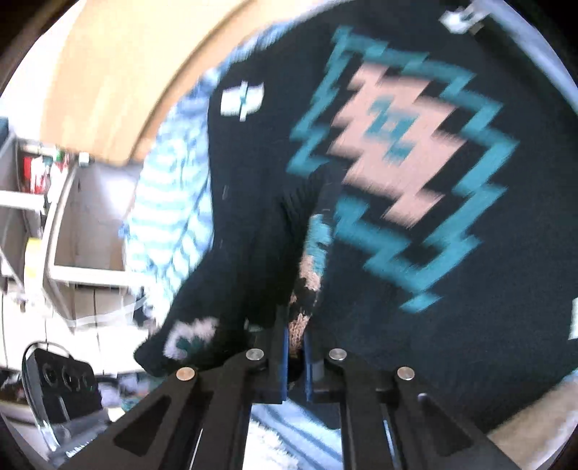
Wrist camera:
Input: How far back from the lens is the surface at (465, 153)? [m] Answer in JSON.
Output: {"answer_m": 0.125}
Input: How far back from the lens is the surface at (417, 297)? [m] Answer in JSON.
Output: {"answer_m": 0.149}
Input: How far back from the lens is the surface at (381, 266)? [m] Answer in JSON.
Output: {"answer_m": 0.166}
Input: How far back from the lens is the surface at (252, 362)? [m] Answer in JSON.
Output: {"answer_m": 0.075}
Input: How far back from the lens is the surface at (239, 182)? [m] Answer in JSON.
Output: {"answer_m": 0.253}
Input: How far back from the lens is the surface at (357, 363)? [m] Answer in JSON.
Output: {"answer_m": 0.073}
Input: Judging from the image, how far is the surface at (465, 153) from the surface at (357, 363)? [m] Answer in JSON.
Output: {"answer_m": 0.174}
